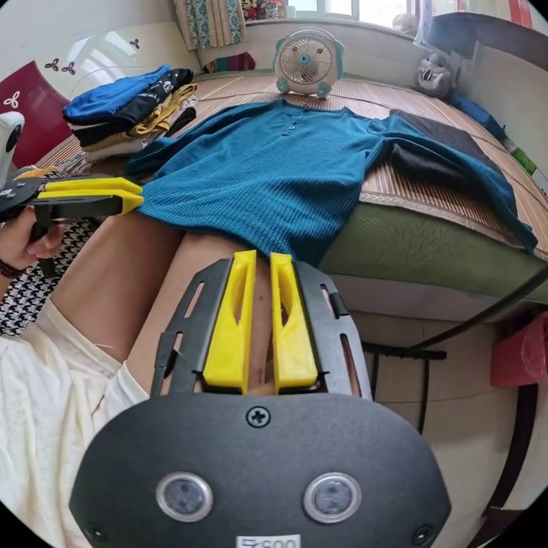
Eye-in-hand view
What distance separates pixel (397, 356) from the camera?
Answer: Around 60.2 cm.
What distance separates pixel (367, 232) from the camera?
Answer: Around 31.7 cm.
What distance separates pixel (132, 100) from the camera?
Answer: Around 31.3 cm.
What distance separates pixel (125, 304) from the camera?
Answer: Around 21.9 cm.
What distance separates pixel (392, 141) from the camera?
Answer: Around 32.1 cm.
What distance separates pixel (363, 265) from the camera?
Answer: Around 35.2 cm.
